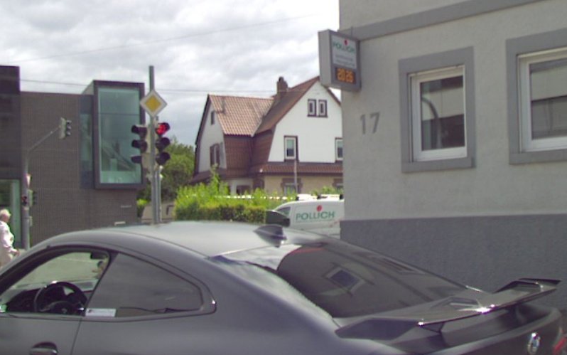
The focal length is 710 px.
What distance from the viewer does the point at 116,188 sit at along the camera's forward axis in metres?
41.6

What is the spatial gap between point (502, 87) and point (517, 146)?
0.82 metres

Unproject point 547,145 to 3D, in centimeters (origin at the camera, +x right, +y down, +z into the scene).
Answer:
(349, -41, 952)

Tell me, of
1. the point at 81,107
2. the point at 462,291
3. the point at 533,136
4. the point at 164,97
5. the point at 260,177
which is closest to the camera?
the point at 462,291

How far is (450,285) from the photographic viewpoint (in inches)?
139

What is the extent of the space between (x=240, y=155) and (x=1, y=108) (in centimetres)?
1547

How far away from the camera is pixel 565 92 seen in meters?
13.4

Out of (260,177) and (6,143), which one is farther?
(260,177)

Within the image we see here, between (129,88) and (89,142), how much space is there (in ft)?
13.0

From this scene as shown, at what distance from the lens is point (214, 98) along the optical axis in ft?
165

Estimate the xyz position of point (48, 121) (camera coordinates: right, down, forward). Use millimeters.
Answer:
(-13571, -3117, 40624)

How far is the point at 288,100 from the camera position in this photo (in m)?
49.7

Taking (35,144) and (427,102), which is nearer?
(427,102)

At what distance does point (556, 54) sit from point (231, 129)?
3933 centimetres

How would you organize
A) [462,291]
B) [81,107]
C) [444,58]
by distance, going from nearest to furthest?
[462,291]
[444,58]
[81,107]

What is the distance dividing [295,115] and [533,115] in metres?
37.2

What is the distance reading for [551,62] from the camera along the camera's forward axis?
375 inches

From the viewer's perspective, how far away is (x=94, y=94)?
41.4 meters

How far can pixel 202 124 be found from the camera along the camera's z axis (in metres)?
51.5

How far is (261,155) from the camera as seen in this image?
152 ft

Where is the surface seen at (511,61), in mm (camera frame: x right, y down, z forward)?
(3062, -1508, 9706)

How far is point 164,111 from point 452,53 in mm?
6030

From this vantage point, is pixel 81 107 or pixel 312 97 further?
pixel 312 97
